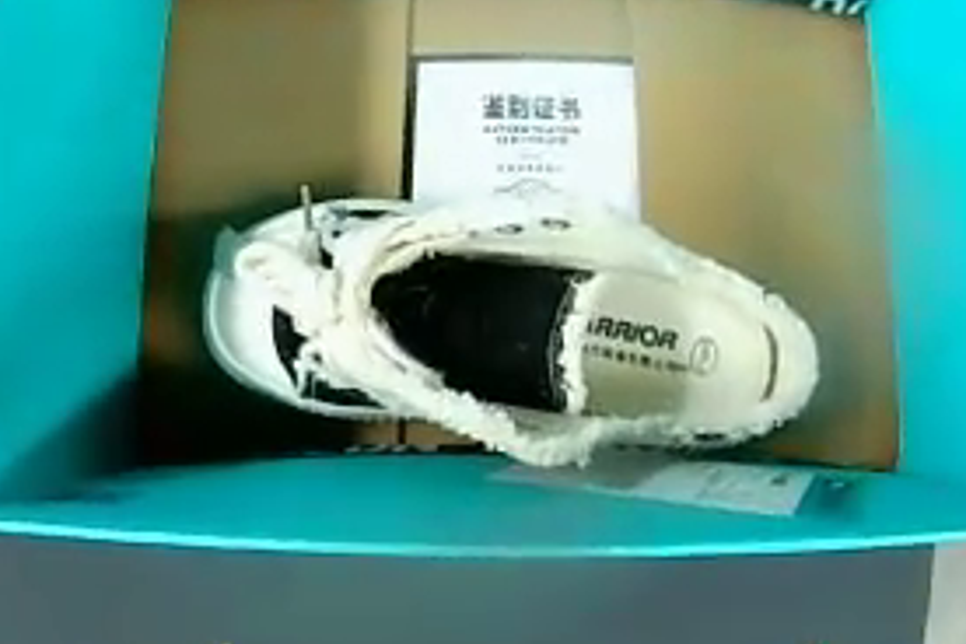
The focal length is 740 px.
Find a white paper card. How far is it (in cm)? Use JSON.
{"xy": [495, 120], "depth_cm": 34.5}
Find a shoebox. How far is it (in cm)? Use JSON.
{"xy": [215, 22], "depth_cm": 33.6}
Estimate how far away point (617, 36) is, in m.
0.342
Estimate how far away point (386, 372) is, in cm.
25.6
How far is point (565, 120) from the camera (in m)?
0.345
